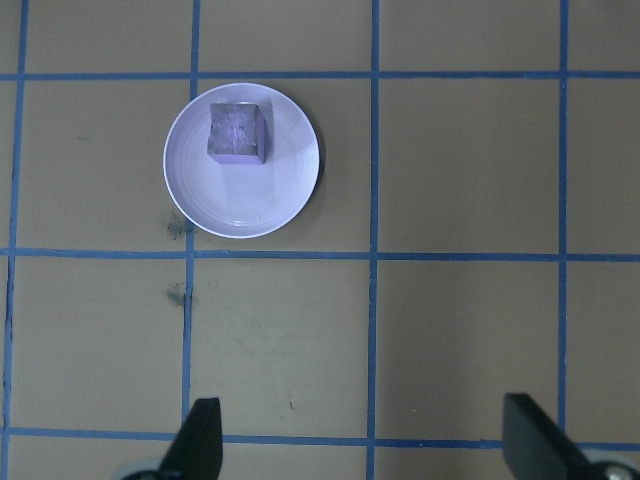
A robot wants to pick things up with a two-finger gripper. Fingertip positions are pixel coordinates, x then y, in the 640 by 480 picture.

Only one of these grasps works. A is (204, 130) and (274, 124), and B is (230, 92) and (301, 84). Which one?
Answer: A

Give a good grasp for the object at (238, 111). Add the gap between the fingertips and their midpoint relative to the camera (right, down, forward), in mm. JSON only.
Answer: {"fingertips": [[206, 135], [272, 138]], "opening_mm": 83, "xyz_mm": [-108, -125, 578]}

